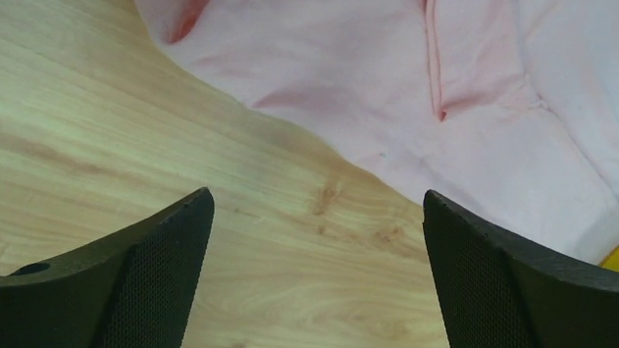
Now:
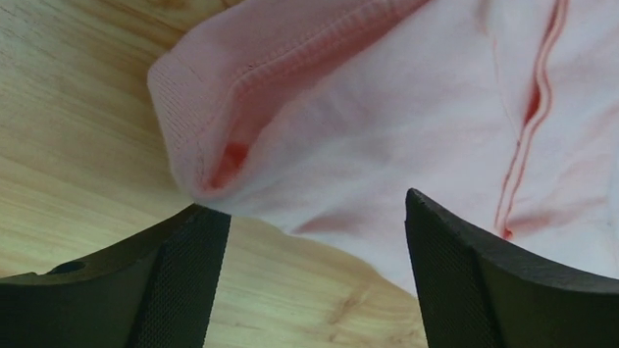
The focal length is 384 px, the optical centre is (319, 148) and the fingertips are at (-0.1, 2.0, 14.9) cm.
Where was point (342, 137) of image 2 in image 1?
[265, 22]
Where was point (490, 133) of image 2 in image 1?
[396, 21]
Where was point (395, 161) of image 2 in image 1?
[321, 46]
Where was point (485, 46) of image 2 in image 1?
out of view
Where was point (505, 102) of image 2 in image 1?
out of view
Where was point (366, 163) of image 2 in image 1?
[295, 50]
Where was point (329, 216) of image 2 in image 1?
[281, 93]
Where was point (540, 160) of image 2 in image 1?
[450, 45]
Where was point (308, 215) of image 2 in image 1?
[262, 89]
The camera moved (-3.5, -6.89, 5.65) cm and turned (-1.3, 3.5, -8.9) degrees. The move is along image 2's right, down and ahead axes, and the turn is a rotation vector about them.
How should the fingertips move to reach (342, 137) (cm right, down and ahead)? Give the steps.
In image 1: (265, 22)
Lens distortion: small
Corrected for the turn = (265, 22) rotated by (1.3, -3.5, 8.9) degrees = (262, 2)
Disparity in y = 2 - 137 = -135 px
Pixels from centre = 2 - 148 = -146 px
Depth = (focal length · move down - pixels from centre · move ahead) / disparity = (384 · (-6.89) - (-146) · 5.65) / (-135) = (-2645.76 - (-824.9)) / (-135) = -1820.86 / (-135) = 13.5 cm
Right of the camera = (x - centre x) · depth / focal length = (342 - 319) · 13.5 / 384 = 0.8 cm
Down from the camera = (y - centre y) · depth / focal length = (137 - 148) · 13.5 / 384 = -0.4 cm
From the fingertips = (right, down, depth) - fingertips = (0.8, -0.4, 13.5) - (-0.1, 2.0, 14.9) = (0.9, -2.4, -1.4) cm
Between the fingers? no
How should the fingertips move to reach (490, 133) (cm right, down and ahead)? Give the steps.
In image 1: (396, 21)
Lens distortion: small
Corrected for the turn = (396, 21) rotated by (1.3, -3.5, 8.9) degrees = (392, 24)
Disparity in y = 24 - 133 = -109 px
Pixels from centre = 24 - 148 = -124 px
Depth = (focal length · move down - pixels from centre · move ahead) / disparity = (384 · (-6.89) - (-124) · 5.65) / (-109) = (-2645.76 - (-700.6)) / (-109) = -1945.16 / (-109) = 17.8 cm
Right of the camera = (x - centre x) · depth / focal length = (490 - 319) · 17.8 / 384 = 7.9 cm
Down from the camera = (y - centre y) · depth / focal length = (133 - 148) · 17.8 / 384 = -0.7 cm
From the fingertips = (right, down, depth) - fingertips = (7.9, -0.7, 17.8) - (-0.1, 2.0, 14.9) = (8.0, -2.7, 2.9) cm
Between the fingers? no
